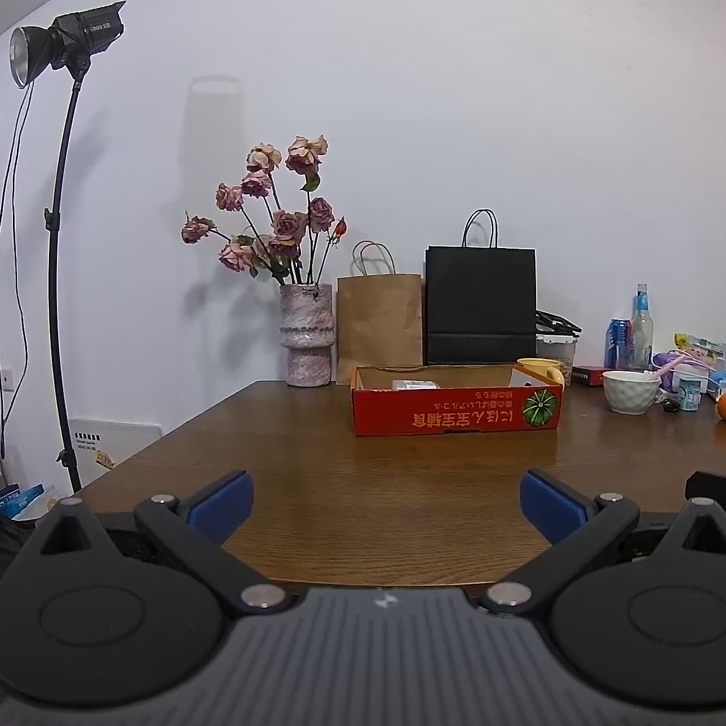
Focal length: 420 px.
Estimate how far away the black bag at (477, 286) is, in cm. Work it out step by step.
Actual span ~ 25.5 cm
Edges: (425, 286), (535, 286)
Apparent span = 535 - 425 = 110 px
Distance from the camera = focal length * actual span / apparent span = 420 * 25.5 / 110 = 97.4 cm
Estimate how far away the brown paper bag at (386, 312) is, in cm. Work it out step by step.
Actual span ~ 20.9 cm
Edges: (336, 312), (421, 313)
Apparent span = sqrt((421 - 336)**2 + (313 - 312)**2) = 85 px
Distance from the camera = focal length * actual span / apparent span = 420 * 20.9 / 85 = 103.3 cm
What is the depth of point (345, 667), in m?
0.044
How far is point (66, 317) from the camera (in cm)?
109.7
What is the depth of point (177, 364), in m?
1.104
